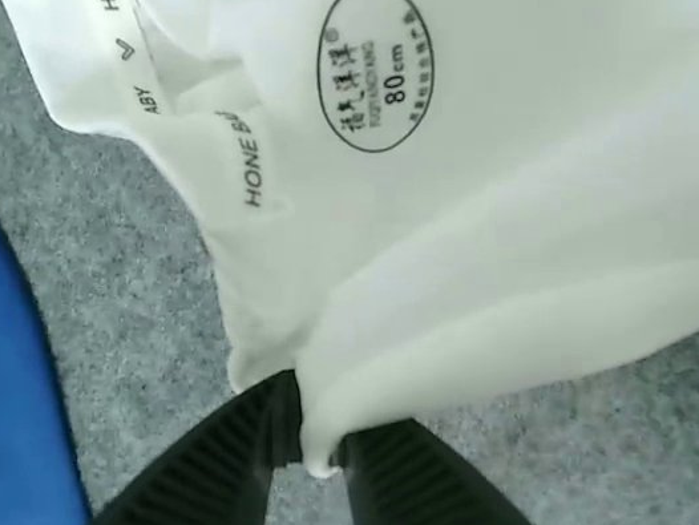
Quick one: pixel x=267, y=420 or pixel x=41, y=489, which is farther out from the camera? pixel x=41, y=489
